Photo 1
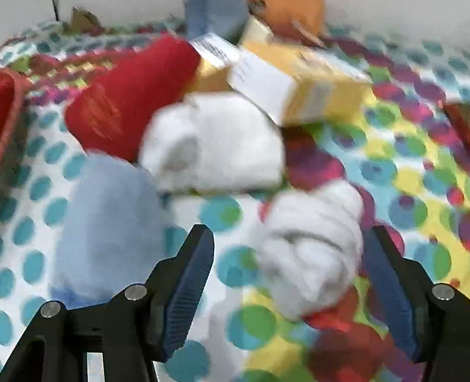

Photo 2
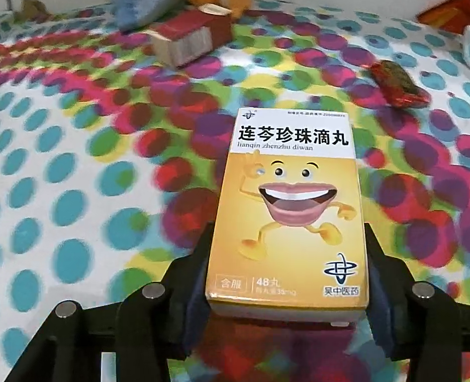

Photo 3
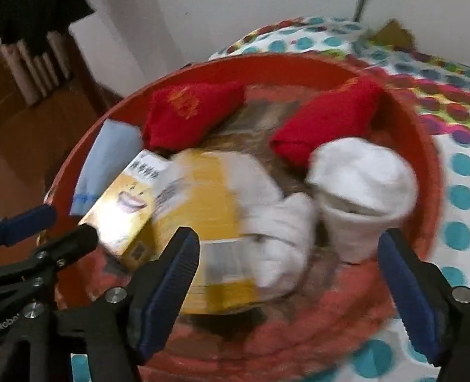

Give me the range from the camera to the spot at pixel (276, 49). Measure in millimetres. 361 mm
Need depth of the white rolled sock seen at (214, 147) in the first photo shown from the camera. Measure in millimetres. 165 mm
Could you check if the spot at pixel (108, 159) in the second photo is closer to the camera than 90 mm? No
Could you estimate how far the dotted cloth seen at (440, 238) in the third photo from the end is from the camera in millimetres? 149 mm
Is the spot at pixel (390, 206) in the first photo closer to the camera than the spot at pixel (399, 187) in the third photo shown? No
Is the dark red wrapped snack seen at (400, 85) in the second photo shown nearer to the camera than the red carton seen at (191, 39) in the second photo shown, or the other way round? The dark red wrapped snack
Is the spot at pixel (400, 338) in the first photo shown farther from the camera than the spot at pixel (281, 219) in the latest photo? No
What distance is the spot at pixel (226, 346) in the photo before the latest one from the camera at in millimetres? 117 mm
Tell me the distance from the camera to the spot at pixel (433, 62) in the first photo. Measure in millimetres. 238 mm
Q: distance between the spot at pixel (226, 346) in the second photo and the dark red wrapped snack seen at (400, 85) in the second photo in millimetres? 179 mm
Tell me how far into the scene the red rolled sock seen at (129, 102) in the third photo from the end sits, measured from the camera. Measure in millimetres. 178 mm
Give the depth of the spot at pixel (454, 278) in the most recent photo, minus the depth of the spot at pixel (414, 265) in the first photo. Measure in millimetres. 77 mm
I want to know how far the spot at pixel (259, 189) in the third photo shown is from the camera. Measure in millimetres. 203 mm
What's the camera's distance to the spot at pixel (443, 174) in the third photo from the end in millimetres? 171 mm
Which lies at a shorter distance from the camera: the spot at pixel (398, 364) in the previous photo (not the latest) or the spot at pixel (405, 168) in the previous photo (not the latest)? The spot at pixel (398, 364) in the previous photo (not the latest)
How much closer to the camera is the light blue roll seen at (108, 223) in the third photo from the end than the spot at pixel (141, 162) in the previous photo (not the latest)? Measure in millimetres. 28 mm
